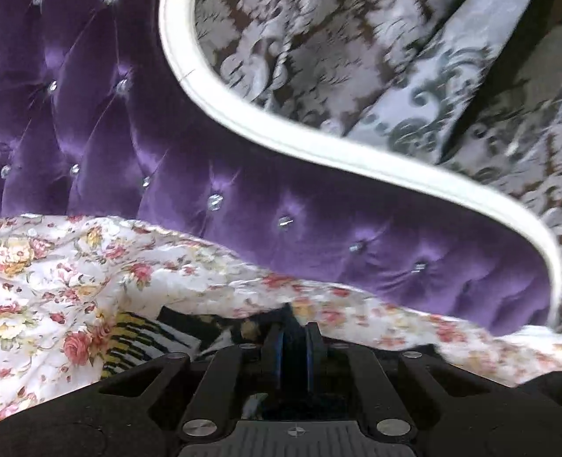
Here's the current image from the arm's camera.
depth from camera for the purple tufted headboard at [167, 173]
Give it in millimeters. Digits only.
360

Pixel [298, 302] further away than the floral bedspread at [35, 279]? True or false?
true

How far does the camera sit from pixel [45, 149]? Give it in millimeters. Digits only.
308

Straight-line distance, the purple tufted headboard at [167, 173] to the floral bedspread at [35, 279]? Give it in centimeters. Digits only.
19

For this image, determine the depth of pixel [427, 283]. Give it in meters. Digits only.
0.40

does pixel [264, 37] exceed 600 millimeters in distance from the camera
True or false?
false

